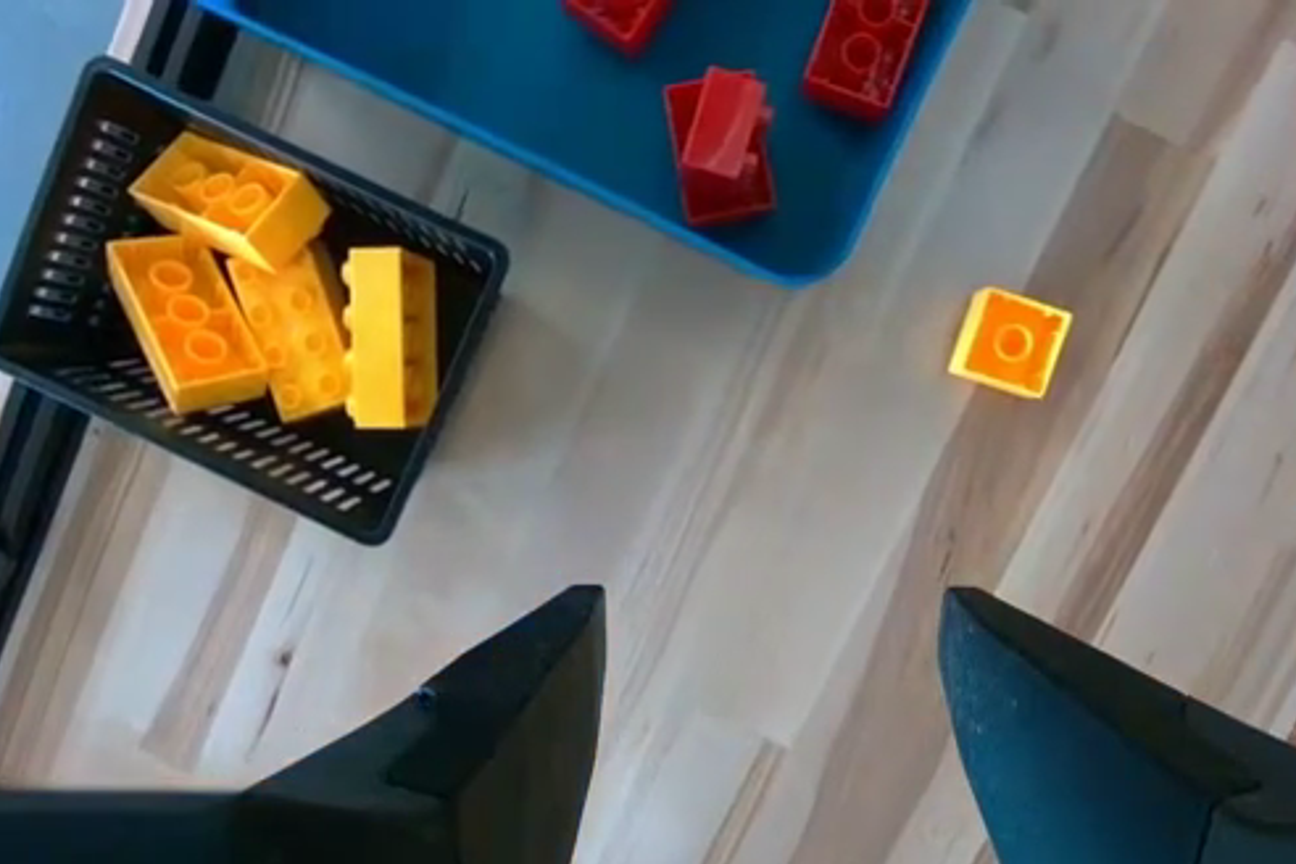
Prompt: In the camera image, is it false that the orange block near x=1010, y=341 isn't on the yellow block near x=391, y=275's left?
1: yes
2: no
Response: 2: no

Prompt: To pass between the orange block near x=1010, y=341 and the yellow block near x=391, y=275 without going around either, which side of the orange block near x=1010, y=341 should the fingers skim past, right or left?
1: right
2: left
Response: 2: left

